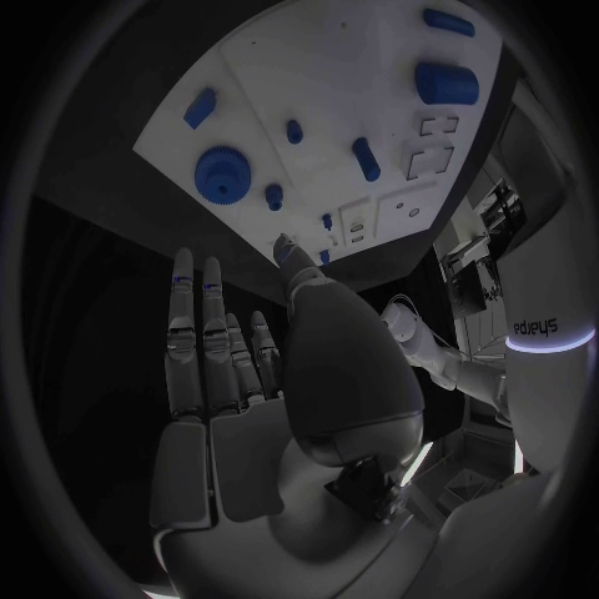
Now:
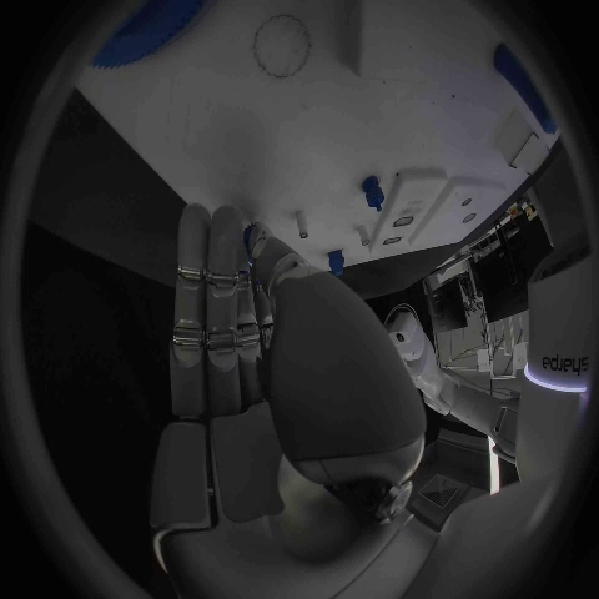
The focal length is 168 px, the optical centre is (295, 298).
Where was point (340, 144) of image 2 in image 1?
[303, 208]
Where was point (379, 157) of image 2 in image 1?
[324, 206]
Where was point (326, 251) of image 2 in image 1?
[317, 251]
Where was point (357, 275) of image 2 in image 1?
[351, 265]
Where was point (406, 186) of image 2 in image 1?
[344, 213]
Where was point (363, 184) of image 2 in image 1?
[322, 217]
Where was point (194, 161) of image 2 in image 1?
[246, 225]
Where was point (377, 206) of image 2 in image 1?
[328, 228]
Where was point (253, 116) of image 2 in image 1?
[267, 209]
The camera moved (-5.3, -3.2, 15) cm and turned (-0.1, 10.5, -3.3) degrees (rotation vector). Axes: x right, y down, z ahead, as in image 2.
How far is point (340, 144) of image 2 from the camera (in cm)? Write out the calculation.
Match in image 1: (303, 208)
Lens distortion: too large to triangulate
Depth by eye ≈ 8.4 cm
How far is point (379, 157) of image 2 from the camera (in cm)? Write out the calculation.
Match in image 1: (324, 206)
Lens distortion: too large to triangulate
Depth by eye ≈ 9.3 cm
